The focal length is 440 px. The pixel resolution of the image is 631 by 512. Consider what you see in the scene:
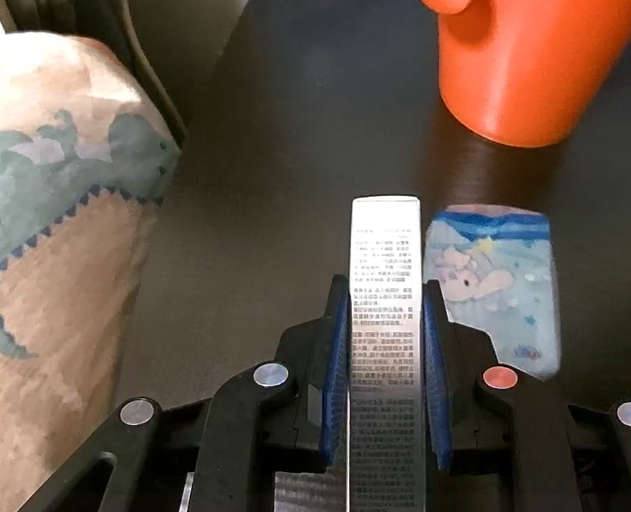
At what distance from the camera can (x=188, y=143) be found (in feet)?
0.822

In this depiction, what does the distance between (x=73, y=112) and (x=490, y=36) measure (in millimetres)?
233

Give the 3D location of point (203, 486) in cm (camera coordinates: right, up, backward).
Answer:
(-1.8, -3.6, -6.0)

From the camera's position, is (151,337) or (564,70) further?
(151,337)

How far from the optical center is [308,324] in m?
0.104

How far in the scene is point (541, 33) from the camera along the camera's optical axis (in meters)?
0.142

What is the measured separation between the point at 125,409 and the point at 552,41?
0.188 m

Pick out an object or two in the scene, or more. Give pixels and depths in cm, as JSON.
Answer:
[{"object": "slim silver carton", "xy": [387, 363], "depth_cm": 10.9}]

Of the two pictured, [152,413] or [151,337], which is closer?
[152,413]

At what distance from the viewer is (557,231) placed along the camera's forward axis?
19.6 centimetres

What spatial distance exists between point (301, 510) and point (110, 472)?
123 millimetres

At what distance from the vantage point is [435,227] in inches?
7.69

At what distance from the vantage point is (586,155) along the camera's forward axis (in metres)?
0.210

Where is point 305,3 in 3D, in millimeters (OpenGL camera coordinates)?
(-13, 189, -295)

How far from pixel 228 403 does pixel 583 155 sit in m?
0.228

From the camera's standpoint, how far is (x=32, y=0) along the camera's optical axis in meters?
0.224

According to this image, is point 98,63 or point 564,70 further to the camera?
point 98,63

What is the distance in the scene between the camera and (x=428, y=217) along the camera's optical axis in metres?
0.210
